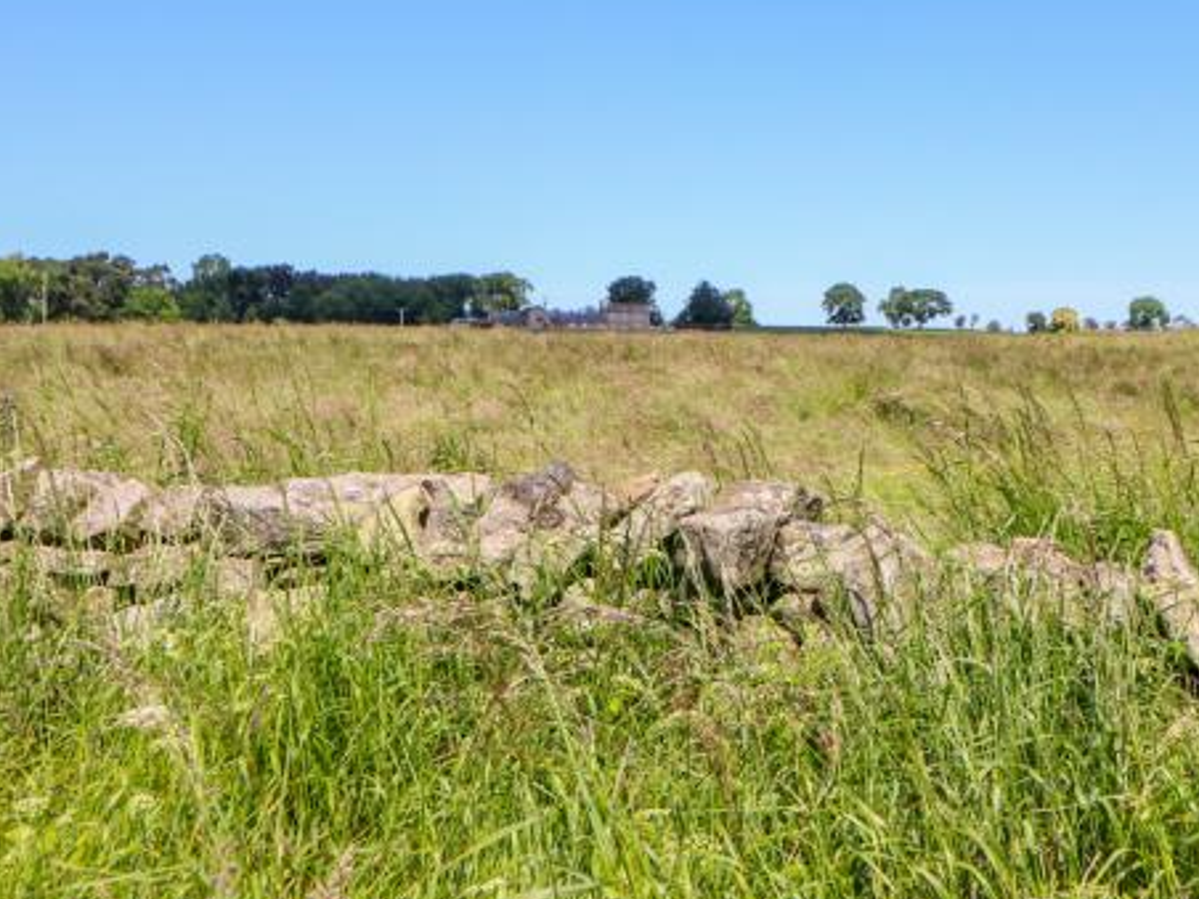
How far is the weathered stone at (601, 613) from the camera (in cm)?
435.2
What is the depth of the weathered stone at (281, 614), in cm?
435.2
